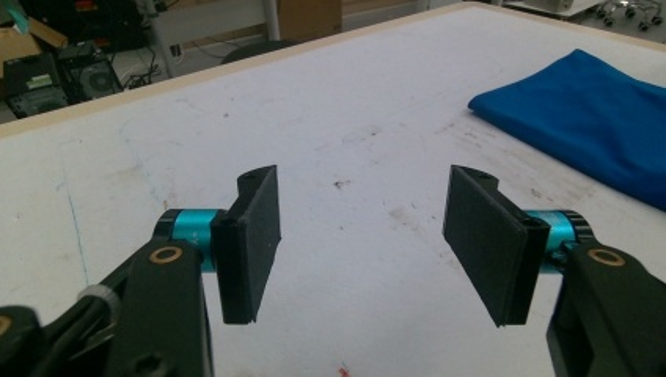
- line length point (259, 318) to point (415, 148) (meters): 0.189
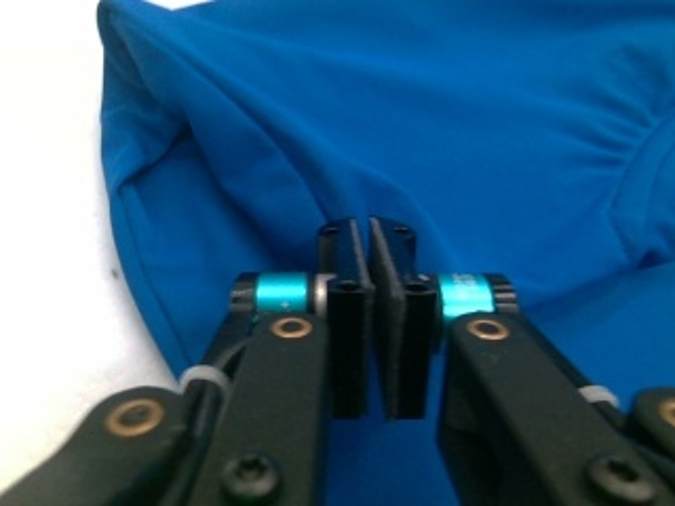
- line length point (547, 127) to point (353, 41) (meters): 0.078
